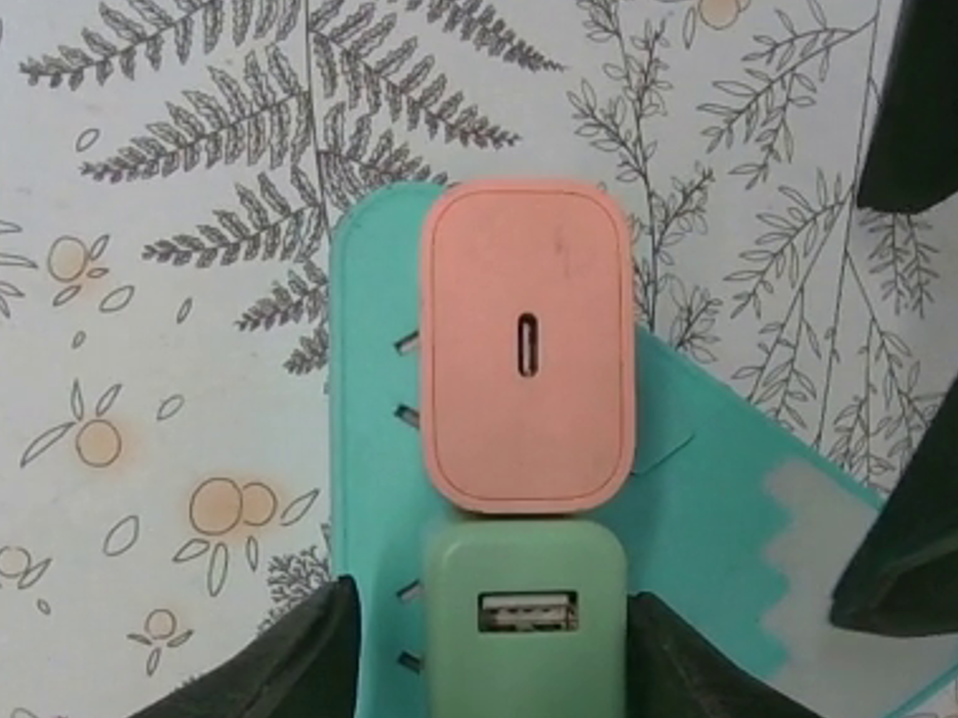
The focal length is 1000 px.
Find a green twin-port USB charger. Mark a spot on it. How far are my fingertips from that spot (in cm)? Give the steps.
Where the fingertips would meet: pixel (486, 612), depth ≈ 14.9 cm
Green twin-port USB charger: pixel (524, 595), depth ≈ 12.5 cm
Ahead = object depth − fingertip depth = 12.5 − 14.9 = -2.4 cm
Right of the fingertips ≈ 0.5 cm
Down from the fingertips ≈ -0.5 cm
Straight-line distance = √(ahead² + right² + down²) = √((-2.4)² + 0.5² + (-0.5)²) = 2.5 cm
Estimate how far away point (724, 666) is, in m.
0.109
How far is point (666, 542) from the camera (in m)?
0.170
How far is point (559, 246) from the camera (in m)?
0.126
